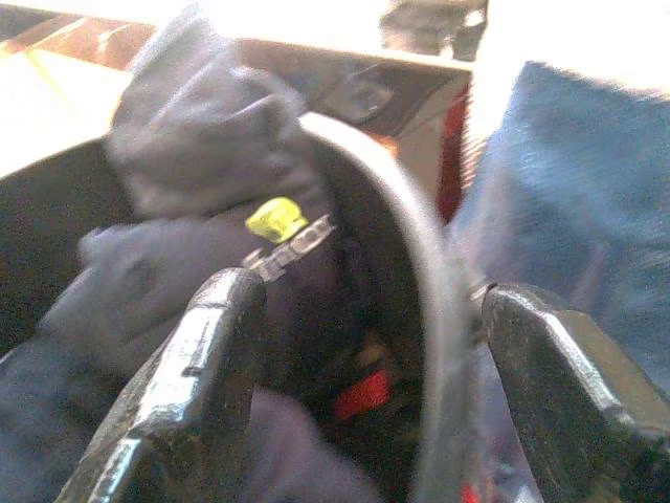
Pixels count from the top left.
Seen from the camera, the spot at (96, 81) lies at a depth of 76 centimetres.
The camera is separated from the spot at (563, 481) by 7 centimetres.
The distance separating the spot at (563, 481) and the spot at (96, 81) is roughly 90 centimetres.
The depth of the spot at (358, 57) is 42 centimetres.
